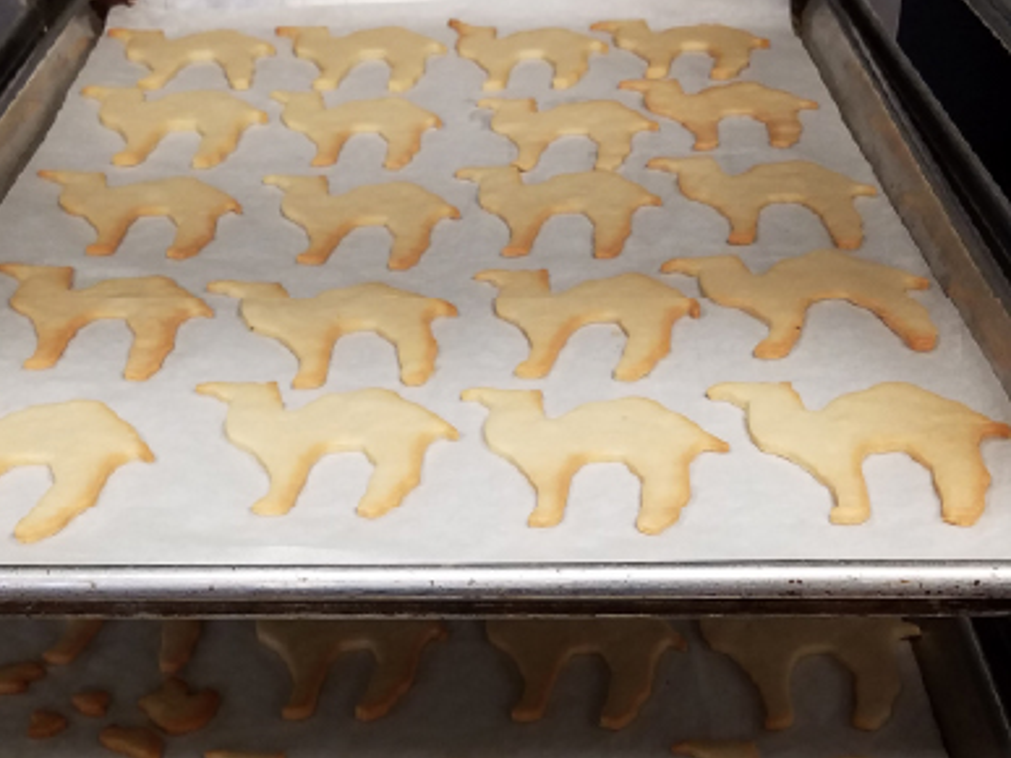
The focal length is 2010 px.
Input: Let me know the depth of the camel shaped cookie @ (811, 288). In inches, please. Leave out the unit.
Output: 31
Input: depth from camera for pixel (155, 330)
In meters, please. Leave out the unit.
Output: 0.79
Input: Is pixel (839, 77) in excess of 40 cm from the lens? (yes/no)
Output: yes
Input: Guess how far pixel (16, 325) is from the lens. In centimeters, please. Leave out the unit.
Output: 80
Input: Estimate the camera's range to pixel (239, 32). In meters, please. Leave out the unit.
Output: 1.03
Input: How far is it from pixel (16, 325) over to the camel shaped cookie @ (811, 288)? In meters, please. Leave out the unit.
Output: 0.32
